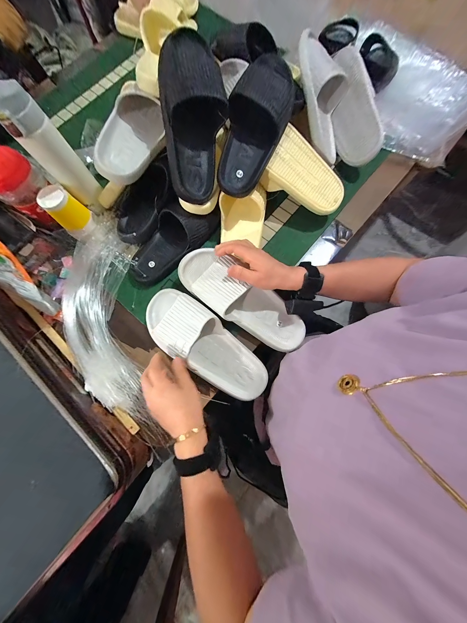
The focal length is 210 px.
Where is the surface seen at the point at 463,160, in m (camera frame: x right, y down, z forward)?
(1.030, -0.678, 0.941)

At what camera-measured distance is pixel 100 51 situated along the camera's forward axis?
679mm

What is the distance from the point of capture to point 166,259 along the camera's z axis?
47.1 centimetres

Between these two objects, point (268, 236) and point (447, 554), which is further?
point (268, 236)

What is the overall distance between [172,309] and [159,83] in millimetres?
386

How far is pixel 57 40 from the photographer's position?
4.370 feet

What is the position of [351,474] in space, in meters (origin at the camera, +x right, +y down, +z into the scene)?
(0.103, 0.141, 0.182)

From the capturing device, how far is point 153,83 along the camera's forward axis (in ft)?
1.195

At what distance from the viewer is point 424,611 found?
0.397 feet

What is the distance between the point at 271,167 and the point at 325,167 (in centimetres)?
11.7

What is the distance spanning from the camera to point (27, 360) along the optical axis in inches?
13.67

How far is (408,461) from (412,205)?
68.42 inches

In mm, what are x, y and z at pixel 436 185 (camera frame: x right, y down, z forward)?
(1204, -744, 1243)

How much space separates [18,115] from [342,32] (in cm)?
87.8

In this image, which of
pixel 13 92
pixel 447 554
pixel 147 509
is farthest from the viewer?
pixel 147 509

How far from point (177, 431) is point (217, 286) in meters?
0.247

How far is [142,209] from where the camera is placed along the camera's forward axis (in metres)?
0.478

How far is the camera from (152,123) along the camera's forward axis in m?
0.449

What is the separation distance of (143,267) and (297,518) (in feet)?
1.562

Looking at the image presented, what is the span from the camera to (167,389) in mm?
326

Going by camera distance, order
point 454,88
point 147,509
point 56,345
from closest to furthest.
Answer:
1. point 56,345
2. point 454,88
3. point 147,509

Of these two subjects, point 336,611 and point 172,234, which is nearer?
point 336,611

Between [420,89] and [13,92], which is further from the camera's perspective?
[420,89]
